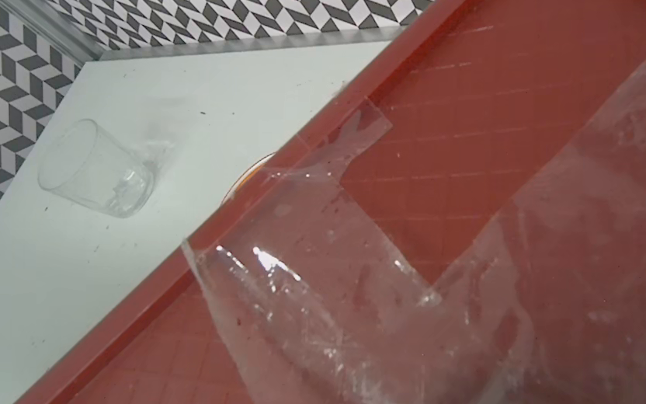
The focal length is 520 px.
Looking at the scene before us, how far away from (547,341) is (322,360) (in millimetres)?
50

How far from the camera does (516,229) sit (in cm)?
12.5

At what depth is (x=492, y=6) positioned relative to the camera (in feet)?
0.519

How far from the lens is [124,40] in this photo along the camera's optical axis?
799 mm

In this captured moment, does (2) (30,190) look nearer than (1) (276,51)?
No

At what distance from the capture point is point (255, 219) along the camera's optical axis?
0.152 meters

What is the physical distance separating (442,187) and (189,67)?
61.6cm

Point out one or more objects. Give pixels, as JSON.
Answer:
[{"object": "clear glass", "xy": [96, 175]}]

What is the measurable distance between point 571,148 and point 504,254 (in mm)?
31

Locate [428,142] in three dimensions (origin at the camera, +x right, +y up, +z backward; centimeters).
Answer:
(3.1, 1.6, -14.7)

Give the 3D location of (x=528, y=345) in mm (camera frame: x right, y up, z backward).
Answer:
(45, -28, -114)

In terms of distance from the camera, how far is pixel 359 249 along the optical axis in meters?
0.138

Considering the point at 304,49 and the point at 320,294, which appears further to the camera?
the point at 304,49

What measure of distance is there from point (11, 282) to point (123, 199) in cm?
20.6

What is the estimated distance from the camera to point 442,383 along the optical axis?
0.115m

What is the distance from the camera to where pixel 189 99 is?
2.171ft

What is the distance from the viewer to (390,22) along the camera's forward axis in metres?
0.526

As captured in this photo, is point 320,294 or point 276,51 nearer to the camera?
point 320,294
